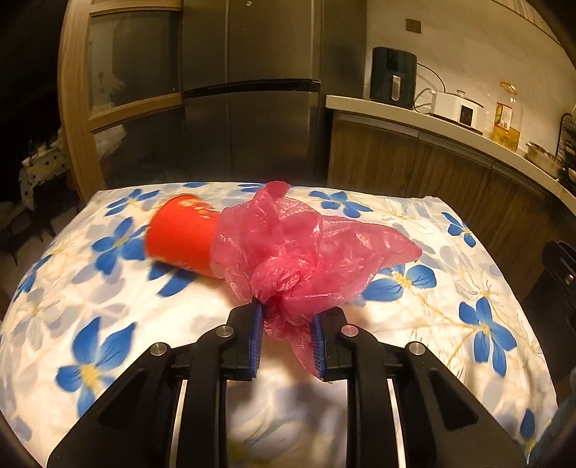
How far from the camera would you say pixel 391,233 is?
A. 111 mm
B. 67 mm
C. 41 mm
A
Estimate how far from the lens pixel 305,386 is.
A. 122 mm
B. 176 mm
A
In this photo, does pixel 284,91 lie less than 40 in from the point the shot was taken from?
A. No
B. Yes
B
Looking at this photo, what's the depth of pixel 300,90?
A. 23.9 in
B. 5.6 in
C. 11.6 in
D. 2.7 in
A
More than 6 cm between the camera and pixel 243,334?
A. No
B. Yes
B
